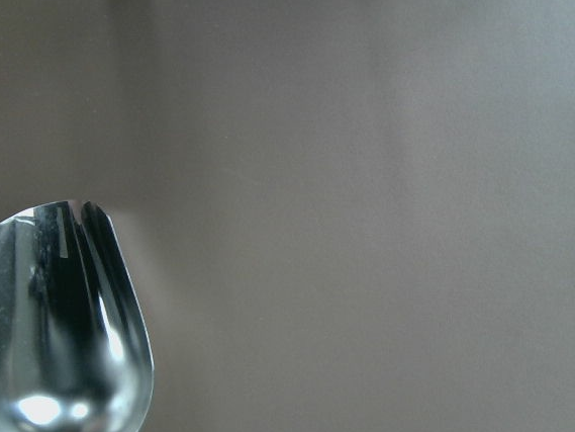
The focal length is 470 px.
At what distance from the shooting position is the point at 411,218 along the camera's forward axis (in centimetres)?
29.3

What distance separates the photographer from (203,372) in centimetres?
29.1

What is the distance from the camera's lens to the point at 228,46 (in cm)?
28.2

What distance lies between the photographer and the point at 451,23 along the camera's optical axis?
0.945ft

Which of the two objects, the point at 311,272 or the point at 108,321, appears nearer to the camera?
the point at 108,321

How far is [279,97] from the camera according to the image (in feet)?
0.934

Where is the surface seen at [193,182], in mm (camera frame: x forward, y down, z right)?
(285, -20, -57)

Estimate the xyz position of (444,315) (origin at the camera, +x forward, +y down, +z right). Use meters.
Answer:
(0.297, 0.063, 0.100)

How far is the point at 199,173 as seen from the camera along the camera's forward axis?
0.933 feet

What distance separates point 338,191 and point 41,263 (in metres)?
0.178

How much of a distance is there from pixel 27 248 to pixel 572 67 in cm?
34.7

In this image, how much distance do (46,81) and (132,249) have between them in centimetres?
11.2

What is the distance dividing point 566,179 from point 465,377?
14.2cm

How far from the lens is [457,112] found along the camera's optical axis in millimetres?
291

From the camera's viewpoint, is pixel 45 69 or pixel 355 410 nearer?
pixel 45 69

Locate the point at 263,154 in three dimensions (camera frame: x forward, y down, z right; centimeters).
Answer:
(28.6, -3.8, -1.5)

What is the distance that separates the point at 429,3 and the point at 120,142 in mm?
207

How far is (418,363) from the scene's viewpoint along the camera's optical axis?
0.298 m

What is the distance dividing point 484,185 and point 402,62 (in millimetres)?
92

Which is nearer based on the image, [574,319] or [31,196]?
[31,196]

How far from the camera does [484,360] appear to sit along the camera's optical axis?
30.0 centimetres
